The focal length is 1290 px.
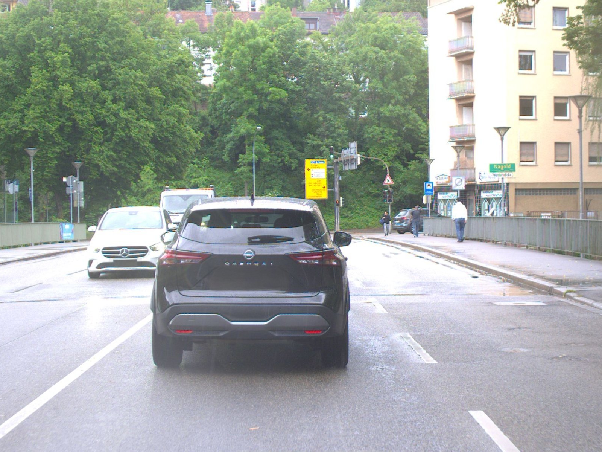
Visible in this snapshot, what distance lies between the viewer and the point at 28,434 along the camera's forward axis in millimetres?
8610

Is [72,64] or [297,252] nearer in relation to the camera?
[297,252]

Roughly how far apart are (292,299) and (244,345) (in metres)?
0.58

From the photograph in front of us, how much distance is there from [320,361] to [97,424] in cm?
255

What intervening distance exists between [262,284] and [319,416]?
1.89 metres

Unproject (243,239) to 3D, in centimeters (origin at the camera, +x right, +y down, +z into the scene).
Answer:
(-49, 12, 1110)

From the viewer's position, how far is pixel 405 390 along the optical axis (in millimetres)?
10805

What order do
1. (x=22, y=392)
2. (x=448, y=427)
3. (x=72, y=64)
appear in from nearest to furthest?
(x=448, y=427)
(x=22, y=392)
(x=72, y=64)

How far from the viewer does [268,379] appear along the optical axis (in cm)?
1136

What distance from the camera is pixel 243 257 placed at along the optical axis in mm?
11110

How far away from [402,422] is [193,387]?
2410 millimetres

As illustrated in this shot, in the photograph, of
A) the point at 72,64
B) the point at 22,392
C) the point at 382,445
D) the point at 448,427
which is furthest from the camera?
the point at 72,64

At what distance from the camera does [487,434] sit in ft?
28.3

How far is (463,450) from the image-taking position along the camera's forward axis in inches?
320

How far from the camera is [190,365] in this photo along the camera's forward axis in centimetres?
1156

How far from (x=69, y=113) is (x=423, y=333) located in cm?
6457

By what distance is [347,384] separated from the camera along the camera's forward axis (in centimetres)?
1113

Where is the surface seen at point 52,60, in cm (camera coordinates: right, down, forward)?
(-1524, -1006, 7889)

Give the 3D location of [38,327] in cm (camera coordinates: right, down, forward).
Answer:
(-339, 130, 1661)

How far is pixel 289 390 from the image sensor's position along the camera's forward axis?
10771 millimetres

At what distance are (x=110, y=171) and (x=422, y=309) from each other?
204ft

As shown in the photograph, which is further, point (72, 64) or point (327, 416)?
point (72, 64)

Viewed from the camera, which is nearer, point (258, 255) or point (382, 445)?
point (382, 445)
